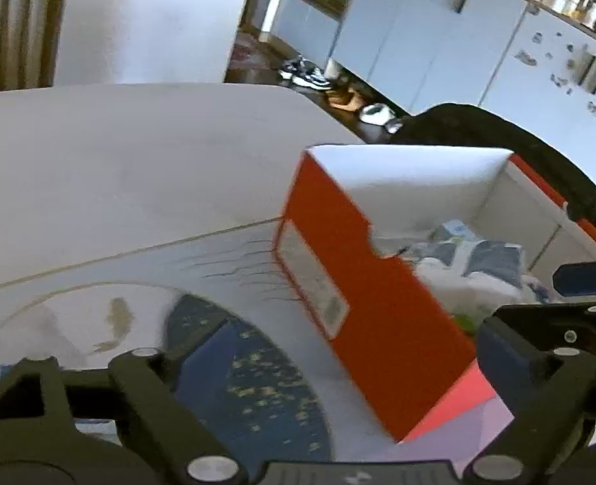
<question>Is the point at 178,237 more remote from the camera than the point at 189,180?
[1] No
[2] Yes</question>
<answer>1</answer>
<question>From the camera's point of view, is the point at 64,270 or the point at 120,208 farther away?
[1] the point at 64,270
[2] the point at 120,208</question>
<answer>2</answer>
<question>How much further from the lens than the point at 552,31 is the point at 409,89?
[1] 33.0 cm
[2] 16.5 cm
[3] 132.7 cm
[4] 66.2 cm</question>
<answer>4</answer>
